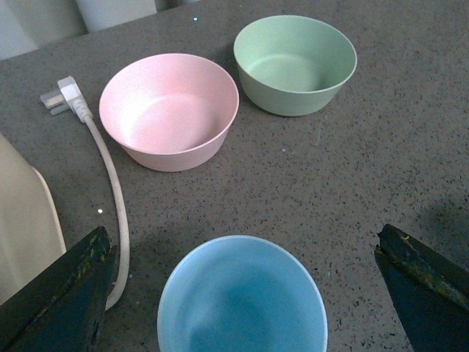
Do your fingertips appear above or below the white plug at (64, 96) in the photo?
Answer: below
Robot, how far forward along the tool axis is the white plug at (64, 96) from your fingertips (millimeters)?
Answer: around 225 mm
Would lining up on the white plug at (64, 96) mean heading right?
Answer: nope
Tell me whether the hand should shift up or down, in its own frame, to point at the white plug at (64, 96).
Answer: down
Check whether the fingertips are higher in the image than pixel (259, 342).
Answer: yep
